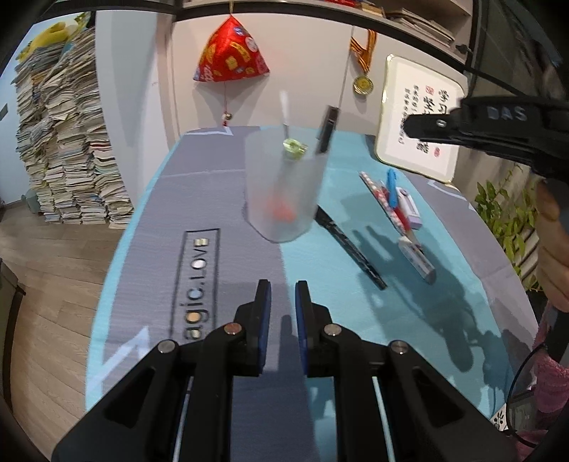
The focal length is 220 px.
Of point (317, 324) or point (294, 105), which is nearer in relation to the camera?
point (317, 324)

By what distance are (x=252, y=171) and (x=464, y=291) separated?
273mm

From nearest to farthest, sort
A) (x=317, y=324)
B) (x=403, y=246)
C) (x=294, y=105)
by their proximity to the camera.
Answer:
(x=317, y=324)
(x=403, y=246)
(x=294, y=105)

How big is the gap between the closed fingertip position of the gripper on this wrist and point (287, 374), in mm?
68

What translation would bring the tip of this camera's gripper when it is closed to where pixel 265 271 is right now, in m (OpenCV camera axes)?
(-0.018, 0.001, 0.064)

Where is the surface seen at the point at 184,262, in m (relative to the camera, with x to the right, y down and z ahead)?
(-0.096, 0.029, 0.191)

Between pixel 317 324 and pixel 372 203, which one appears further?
pixel 372 203

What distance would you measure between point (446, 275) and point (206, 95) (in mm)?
708

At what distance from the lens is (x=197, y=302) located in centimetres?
16.6

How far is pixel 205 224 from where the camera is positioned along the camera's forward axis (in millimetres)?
228

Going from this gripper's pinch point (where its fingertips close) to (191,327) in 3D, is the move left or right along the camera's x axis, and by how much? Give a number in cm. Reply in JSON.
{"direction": "left", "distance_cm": 7.5}

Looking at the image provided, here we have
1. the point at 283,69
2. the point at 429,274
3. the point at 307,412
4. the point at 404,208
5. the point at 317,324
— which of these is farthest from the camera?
the point at 283,69

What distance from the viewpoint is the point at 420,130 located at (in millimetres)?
121

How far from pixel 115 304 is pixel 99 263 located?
2.883 feet

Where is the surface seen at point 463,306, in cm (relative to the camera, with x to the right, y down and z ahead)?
(20.1, 8.5, 17.5)

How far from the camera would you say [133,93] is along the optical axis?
41.9 cm

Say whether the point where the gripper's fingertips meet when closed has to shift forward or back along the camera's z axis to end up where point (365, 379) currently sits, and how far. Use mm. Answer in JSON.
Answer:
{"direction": "back", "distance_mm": 80}

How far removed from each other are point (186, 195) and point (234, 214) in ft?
0.25

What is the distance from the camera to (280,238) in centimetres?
21.7

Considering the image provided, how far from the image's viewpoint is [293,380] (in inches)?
5.14

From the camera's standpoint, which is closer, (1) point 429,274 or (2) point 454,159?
(1) point 429,274

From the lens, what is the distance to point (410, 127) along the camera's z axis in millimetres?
128

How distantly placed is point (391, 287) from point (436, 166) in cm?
31.9

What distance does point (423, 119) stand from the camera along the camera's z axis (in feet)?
0.38

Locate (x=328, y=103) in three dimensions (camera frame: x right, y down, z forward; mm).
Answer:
(131, -399, 587)

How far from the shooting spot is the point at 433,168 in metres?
0.35

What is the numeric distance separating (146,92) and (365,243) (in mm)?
664
